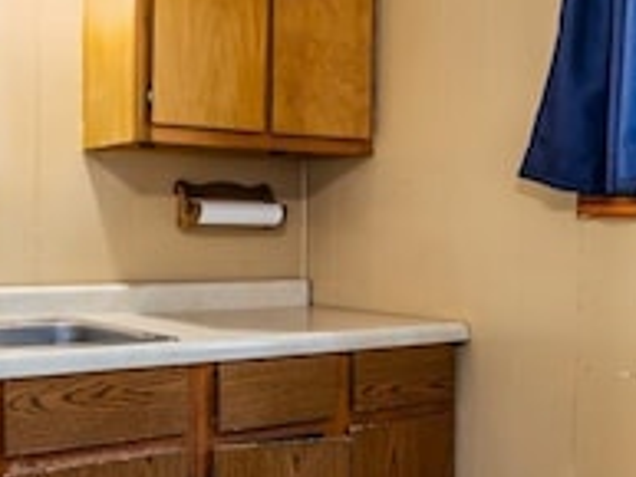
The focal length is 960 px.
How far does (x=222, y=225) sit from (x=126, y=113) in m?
0.56

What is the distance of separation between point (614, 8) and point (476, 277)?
2.42ft

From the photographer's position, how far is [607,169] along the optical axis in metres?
2.16

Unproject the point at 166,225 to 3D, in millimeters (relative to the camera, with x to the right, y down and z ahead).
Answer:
(-461, -38, 2821)

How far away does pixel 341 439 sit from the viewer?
90.6 inches

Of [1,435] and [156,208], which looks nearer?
[1,435]

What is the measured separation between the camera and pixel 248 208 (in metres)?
2.88

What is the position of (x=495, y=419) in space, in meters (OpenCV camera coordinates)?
(0.42, 0.45, 2.50)

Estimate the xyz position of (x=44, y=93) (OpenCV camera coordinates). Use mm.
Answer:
(-760, -401, 2561)

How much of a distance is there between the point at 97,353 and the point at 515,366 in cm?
107

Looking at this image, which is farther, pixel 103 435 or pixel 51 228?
pixel 51 228

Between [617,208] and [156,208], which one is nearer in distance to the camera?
[617,208]

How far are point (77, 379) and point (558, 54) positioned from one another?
1262 millimetres

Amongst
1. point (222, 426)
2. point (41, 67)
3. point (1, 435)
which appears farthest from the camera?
point (41, 67)

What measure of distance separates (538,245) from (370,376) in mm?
501

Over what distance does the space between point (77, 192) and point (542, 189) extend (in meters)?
1.21

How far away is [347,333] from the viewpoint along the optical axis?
2.32 m

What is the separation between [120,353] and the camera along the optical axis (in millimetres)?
1923

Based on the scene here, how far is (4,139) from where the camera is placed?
2.48 meters

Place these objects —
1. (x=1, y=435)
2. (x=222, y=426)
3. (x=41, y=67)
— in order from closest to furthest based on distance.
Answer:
(x=1, y=435)
(x=222, y=426)
(x=41, y=67)

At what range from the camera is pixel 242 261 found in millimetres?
2986

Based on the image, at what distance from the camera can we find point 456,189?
8.58 ft

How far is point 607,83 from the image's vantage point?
2.17m
